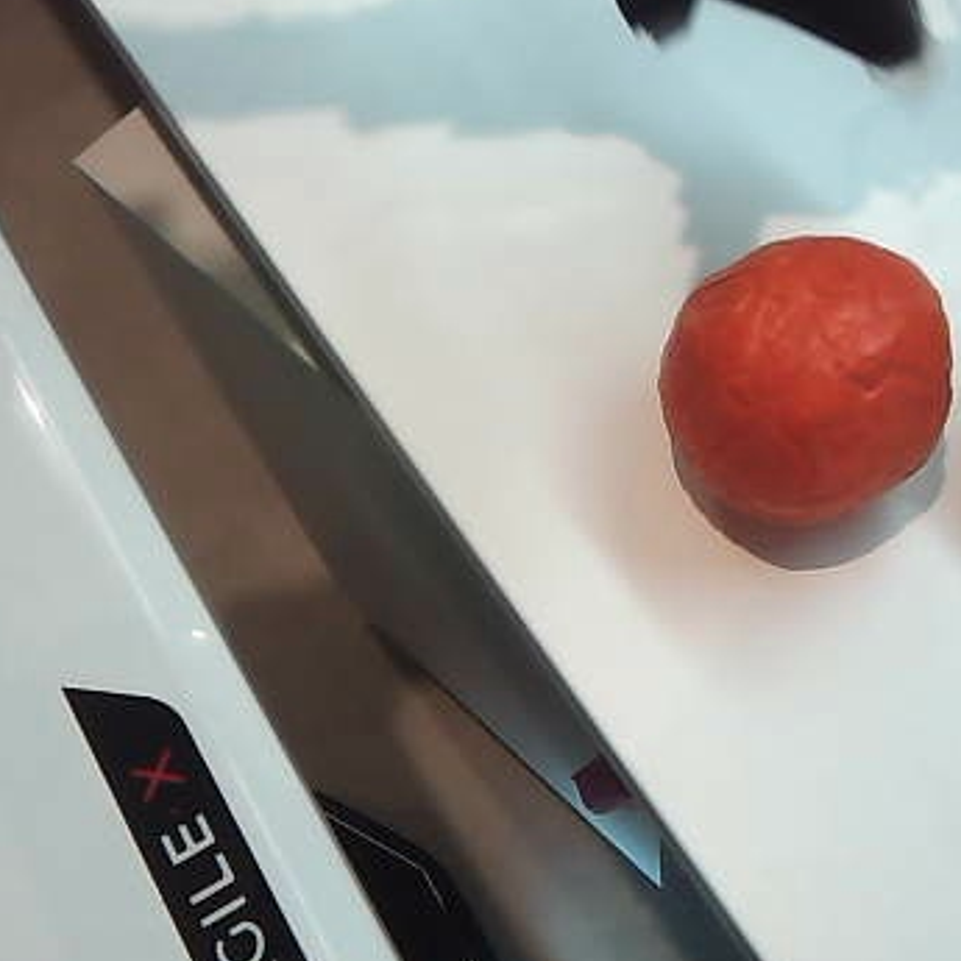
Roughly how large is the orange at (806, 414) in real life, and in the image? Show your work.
Actual span ≈ 7.0 cm
Endpoints: (806, 238), (806, 525)
Apparent span = 525 − 238 = 287 px
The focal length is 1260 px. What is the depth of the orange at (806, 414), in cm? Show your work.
Depth = focal length × actual span / apparent span = 1260 × 7.0 / 287 = 30.7 cm
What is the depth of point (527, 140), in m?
0.423
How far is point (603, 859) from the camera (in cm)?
112.7
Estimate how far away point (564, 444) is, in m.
0.381
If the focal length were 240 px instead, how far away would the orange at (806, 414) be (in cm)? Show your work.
Depth = focal length × actual span / apparent span = 240 × 7.0 / 287 = 5.9 cm
